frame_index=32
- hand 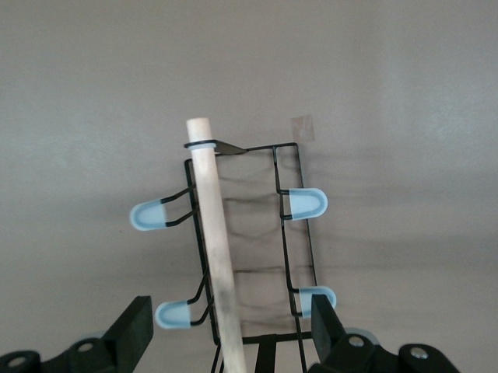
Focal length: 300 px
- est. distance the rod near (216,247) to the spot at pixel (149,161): 21.9 cm
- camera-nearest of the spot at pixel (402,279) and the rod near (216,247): the rod near (216,247)
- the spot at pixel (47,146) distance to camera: 37.2 cm
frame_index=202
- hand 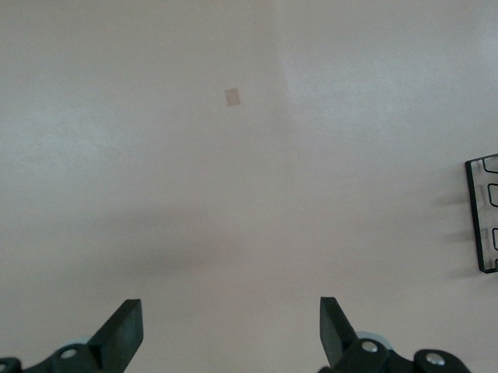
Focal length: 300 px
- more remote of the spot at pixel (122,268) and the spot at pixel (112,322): the spot at pixel (122,268)
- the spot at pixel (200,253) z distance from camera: 58.6 cm
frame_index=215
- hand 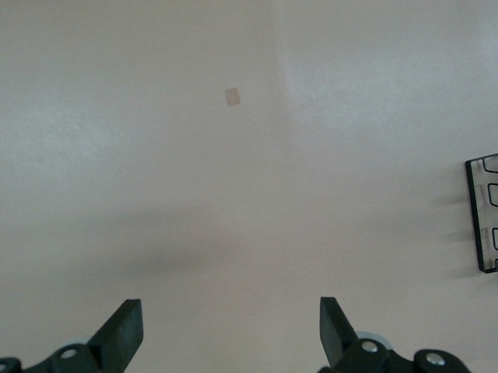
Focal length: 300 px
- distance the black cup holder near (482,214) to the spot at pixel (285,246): 38.5 cm
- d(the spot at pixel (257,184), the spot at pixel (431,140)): 33.4 cm
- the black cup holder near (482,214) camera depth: 57.4 cm
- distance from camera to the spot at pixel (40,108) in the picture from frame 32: 36.8 cm
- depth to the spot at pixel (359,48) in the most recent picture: 53.7 cm
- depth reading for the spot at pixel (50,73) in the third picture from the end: 36.3 cm
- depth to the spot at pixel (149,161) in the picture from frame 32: 36.0 cm
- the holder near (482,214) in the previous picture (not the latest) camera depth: 57.4 cm
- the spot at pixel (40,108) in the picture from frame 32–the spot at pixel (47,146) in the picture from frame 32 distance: 4.7 cm
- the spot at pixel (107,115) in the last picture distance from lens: 55.2 cm
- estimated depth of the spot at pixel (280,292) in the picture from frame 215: 59.6 cm
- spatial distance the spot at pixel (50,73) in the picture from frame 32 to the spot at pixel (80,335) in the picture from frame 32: 33.3 cm
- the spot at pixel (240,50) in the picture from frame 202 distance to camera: 53.8 cm
